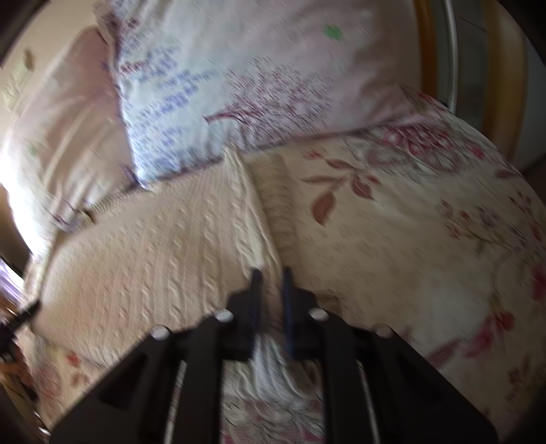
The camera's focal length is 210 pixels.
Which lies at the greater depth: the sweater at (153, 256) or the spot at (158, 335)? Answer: the sweater at (153, 256)
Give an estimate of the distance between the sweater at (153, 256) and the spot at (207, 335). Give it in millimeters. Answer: 115mm
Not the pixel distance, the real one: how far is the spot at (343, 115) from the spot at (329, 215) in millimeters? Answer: 125mm
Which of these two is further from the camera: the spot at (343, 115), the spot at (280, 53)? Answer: the spot at (343, 115)
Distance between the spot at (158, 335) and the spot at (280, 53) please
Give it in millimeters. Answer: 248mm
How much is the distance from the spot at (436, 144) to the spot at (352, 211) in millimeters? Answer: 155mm
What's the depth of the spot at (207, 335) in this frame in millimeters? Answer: 65mm
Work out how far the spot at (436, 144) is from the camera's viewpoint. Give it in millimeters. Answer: 180mm
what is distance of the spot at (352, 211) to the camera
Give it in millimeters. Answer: 159mm
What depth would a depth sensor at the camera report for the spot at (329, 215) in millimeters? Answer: 162mm
